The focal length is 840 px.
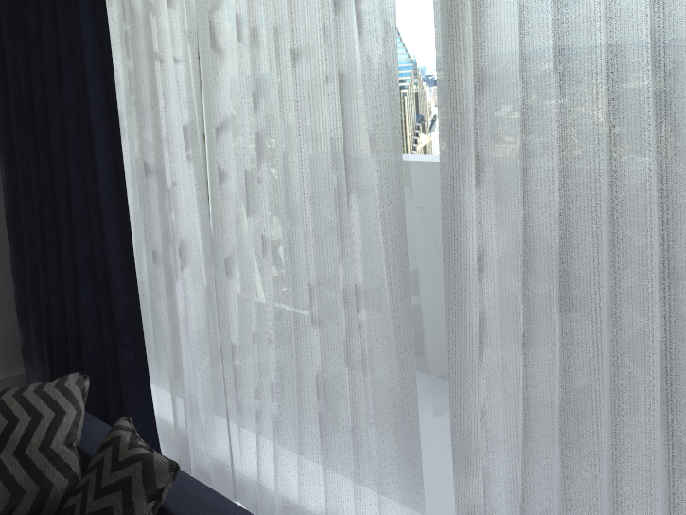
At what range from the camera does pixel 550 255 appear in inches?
82.3

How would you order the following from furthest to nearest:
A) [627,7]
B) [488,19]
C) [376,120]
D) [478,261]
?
[376,120], [478,261], [488,19], [627,7]

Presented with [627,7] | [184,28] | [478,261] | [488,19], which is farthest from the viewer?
[184,28]

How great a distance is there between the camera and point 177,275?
3584mm

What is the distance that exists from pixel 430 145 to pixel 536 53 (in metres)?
0.57

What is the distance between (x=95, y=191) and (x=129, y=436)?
162 cm

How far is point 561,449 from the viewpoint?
6.85ft

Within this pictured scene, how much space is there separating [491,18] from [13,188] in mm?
3579

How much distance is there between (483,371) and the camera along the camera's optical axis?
2215 millimetres

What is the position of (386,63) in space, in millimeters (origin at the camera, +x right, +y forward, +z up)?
(127, 2402, 564)

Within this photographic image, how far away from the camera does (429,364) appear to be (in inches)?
105

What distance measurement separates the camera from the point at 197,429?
12.2 feet

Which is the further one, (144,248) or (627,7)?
(144,248)

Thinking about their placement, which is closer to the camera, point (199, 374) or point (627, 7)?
point (627, 7)

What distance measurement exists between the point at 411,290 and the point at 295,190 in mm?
546

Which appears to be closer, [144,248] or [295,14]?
[295,14]

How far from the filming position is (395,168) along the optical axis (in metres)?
2.47

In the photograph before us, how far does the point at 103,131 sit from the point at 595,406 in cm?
260

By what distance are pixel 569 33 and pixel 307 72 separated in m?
1.04

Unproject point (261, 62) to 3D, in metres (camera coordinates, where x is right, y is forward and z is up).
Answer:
(-0.28, 2.85, 0.67)

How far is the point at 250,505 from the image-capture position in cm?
346

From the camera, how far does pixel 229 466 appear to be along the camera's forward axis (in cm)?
354

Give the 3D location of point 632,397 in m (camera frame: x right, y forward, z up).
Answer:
(0.66, 1.96, -0.32)
